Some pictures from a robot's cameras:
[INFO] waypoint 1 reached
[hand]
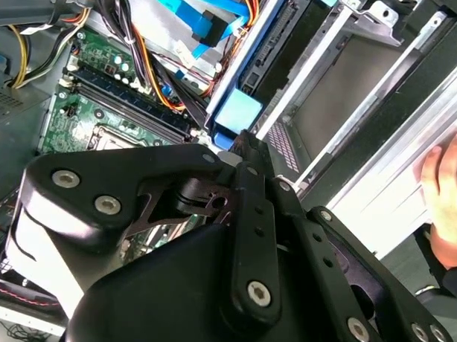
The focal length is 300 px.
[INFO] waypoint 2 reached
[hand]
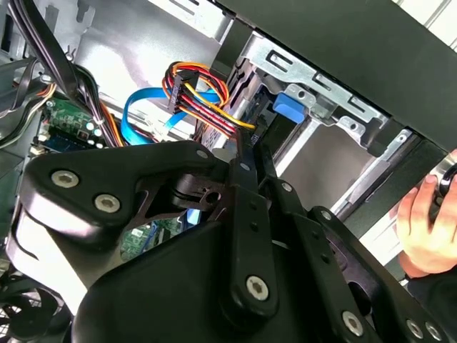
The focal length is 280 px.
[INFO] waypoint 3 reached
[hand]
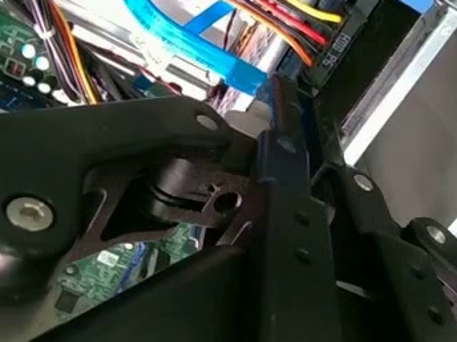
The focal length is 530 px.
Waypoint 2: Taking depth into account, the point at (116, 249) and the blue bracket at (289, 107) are 11 centimetres apart.
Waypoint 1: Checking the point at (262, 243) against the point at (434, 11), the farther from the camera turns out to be the point at (434, 11).
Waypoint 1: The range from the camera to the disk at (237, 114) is 19 centimetres.
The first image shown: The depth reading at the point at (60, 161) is 8 centimetres.
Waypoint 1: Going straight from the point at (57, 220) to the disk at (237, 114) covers 14 centimetres.
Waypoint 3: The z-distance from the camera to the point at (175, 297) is 8 centimetres.
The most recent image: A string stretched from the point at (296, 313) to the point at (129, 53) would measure 22 centimetres.
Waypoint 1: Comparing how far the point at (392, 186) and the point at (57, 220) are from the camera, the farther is the point at (392, 186).
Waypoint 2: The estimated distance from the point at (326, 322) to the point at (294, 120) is 10 centimetres.
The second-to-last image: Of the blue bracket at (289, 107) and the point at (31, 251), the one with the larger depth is the blue bracket at (289, 107).
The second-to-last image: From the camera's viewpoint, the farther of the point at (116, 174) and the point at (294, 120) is the point at (294, 120).
